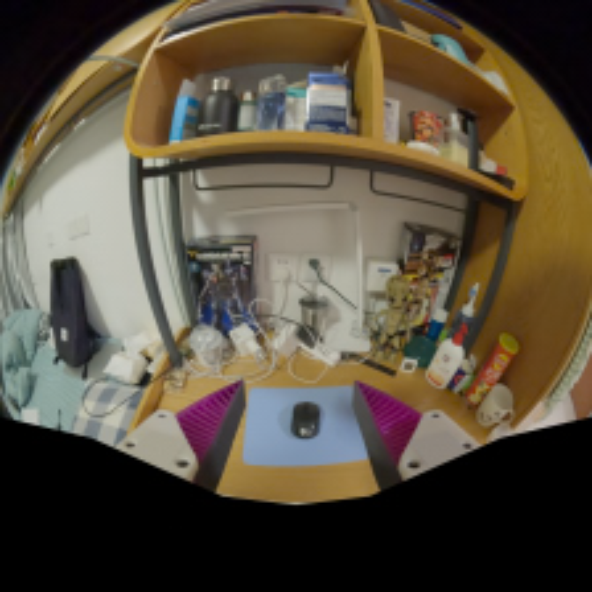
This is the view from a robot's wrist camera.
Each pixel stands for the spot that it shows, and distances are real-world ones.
range the point at (204, 265) to the point at (331, 363):
17.2 inches
the point at (331, 363) camera depth:
23.8 inches
the point at (289, 315) farther than the point at (326, 389) by:
8.3 inches
Euclidean the point at (154, 212)–the point at (326, 389):
28.0 inches
